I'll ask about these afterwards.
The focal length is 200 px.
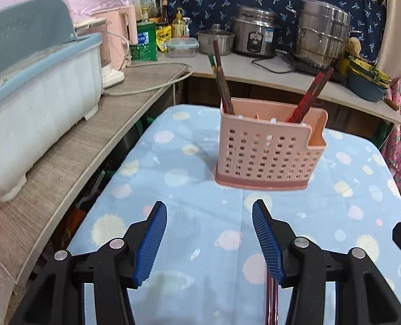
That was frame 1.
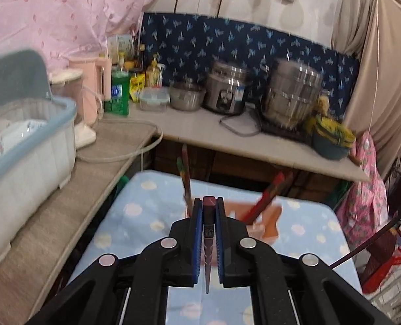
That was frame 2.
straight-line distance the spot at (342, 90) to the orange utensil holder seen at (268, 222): 110 centimeters
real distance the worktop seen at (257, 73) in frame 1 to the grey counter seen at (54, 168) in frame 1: 74 centimeters
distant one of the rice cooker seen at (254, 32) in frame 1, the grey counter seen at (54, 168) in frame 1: the rice cooker
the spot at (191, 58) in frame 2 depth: 114 centimeters
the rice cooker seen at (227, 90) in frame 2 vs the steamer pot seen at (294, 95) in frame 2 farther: the rice cooker
